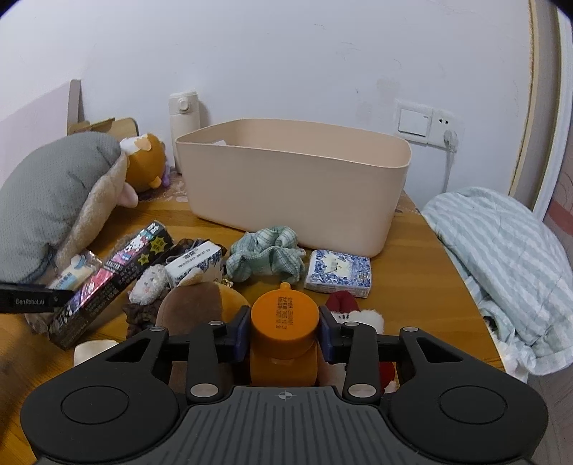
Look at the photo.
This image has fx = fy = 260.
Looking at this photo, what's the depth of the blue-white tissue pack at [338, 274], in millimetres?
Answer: 262
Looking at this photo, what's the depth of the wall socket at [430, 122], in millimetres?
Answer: 490
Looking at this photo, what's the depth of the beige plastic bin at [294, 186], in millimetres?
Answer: 268
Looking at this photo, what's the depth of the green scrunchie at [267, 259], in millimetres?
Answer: 239
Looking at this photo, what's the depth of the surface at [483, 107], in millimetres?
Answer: 443
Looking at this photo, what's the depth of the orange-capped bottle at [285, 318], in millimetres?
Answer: 115
